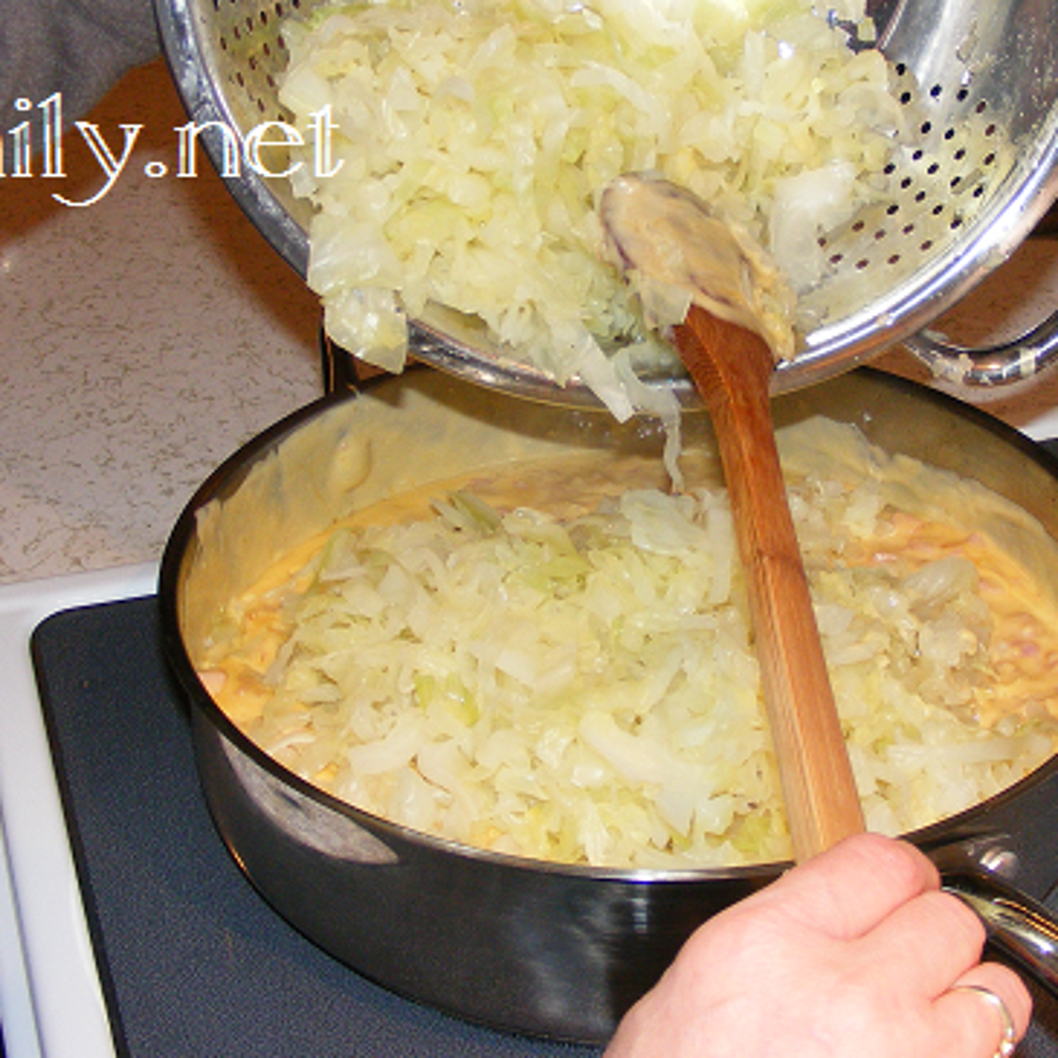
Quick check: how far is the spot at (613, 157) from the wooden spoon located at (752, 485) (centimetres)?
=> 13.5 centimetres
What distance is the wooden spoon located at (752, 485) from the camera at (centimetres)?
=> 86.1 centimetres
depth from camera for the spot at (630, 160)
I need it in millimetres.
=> 911 millimetres
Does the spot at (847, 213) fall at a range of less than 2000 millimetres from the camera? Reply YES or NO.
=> YES
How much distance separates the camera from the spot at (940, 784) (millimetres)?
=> 915 millimetres
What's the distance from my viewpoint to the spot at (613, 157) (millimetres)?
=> 907 millimetres
